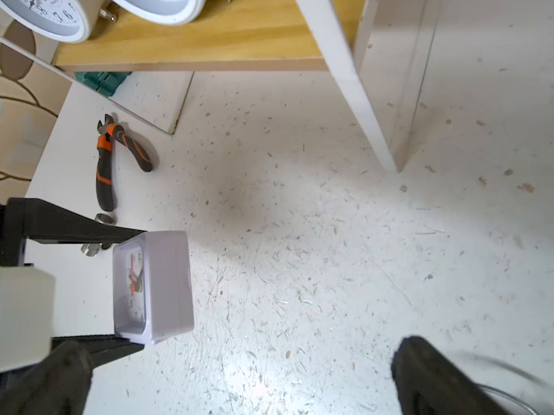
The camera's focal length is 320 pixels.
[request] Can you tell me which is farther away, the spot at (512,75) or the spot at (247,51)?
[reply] It's the spot at (512,75).
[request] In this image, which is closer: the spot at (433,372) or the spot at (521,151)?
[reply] It looks like the spot at (433,372) is nearer.
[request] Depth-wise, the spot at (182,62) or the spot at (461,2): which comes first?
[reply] The spot at (182,62) is nearer the lens.
